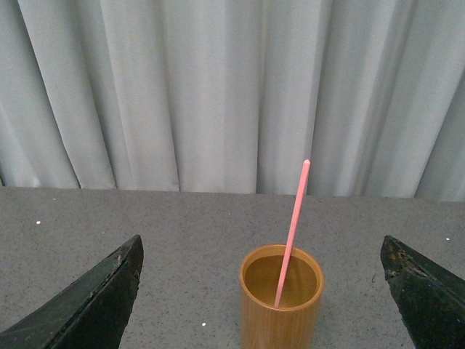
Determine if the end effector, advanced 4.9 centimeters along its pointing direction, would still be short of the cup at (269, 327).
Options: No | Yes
Yes
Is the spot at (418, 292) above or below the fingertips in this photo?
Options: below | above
below
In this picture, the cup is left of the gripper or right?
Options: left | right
right
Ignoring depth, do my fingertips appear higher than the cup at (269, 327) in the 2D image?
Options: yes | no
yes
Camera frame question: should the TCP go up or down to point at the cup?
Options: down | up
down
